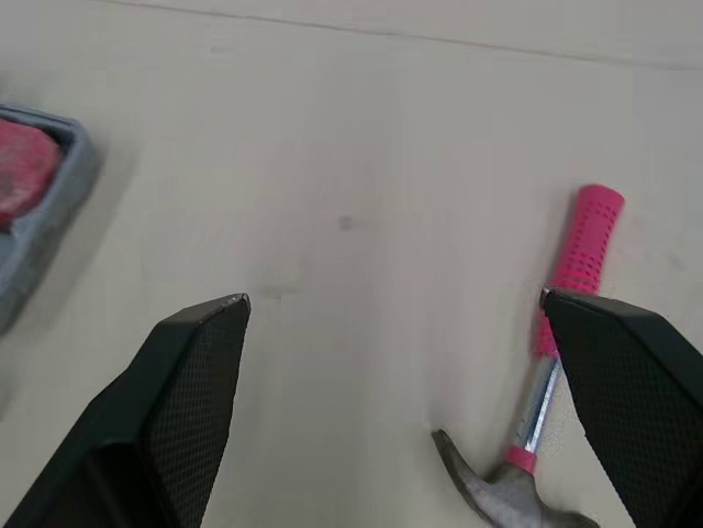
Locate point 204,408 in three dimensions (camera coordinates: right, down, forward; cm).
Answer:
(-2.5, 2.4, 7.2)

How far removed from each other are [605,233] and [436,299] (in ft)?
0.303

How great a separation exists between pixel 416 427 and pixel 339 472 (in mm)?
38

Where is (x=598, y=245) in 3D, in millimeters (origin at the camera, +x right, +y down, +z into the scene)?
(122, -10, 214)

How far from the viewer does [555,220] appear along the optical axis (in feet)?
0.761

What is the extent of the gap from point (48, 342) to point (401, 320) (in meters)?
0.160

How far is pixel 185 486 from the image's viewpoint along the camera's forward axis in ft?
0.213

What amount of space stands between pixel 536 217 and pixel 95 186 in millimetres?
235

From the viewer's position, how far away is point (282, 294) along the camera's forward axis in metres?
0.213

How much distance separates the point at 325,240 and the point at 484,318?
8.9 centimetres

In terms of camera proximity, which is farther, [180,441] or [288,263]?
[288,263]

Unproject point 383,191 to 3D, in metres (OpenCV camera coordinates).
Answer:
(0.017, -0.041, 0.240)

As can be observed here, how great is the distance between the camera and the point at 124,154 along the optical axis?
0.775 feet

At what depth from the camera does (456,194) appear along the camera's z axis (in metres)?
0.240

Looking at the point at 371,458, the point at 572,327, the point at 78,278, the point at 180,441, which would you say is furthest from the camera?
the point at 78,278

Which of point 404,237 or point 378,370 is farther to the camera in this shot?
point 404,237

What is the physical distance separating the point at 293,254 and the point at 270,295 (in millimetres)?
24

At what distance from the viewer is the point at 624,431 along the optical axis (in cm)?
7.2

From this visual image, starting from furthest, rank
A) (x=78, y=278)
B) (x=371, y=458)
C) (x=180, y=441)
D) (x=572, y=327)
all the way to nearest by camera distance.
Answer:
(x=78, y=278), (x=371, y=458), (x=572, y=327), (x=180, y=441)

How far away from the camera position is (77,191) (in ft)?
0.715

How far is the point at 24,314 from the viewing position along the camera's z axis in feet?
0.648

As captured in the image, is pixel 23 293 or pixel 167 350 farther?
pixel 23 293

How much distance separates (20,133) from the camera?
217mm
